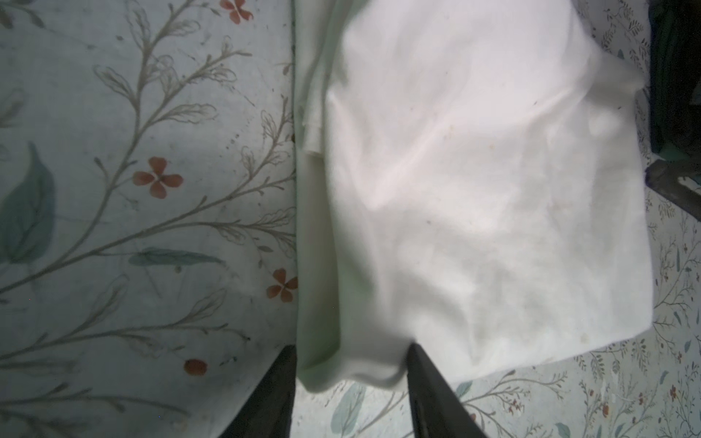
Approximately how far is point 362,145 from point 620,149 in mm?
192

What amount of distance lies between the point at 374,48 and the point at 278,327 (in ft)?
0.375

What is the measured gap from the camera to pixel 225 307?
0.329 ft

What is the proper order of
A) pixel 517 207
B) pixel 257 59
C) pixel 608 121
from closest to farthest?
pixel 257 59, pixel 517 207, pixel 608 121

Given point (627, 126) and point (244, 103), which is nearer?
point (244, 103)

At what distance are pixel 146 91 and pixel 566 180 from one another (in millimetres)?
216

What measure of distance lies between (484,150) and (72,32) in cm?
17.2

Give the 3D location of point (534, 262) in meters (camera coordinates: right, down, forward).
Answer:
(0.097, 0.021, 0.129)

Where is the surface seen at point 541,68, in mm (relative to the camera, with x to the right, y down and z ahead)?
(97, -72, 125)

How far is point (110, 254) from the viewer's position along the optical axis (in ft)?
0.282

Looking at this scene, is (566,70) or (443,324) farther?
(566,70)

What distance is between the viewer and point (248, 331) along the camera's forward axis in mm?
103

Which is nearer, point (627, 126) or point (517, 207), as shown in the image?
point (517, 207)

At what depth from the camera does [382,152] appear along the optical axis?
4.09 inches

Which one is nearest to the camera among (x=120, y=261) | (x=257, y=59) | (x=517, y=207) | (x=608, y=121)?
(x=120, y=261)

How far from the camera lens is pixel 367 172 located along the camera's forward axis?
4.08 inches

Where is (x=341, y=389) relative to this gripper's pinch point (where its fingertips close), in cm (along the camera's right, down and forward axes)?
(-0.4, 2.6, 2.6)

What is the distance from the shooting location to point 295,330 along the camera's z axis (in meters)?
0.112

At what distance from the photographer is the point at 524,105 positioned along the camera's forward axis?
0.134m

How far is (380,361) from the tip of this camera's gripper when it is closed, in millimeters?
14

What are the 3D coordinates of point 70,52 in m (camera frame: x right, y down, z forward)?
(-0.095, -0.053, 0.084)

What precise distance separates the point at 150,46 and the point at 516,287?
187mm

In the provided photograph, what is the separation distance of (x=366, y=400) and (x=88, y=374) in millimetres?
111

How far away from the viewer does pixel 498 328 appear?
4.44 inches

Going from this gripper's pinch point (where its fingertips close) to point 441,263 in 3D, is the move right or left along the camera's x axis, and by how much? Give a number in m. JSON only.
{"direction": "right", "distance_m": 0.042}

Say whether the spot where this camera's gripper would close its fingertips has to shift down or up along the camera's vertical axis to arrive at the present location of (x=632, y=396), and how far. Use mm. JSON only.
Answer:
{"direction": "down", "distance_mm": 123}

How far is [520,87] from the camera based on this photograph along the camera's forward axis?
0.412 feet
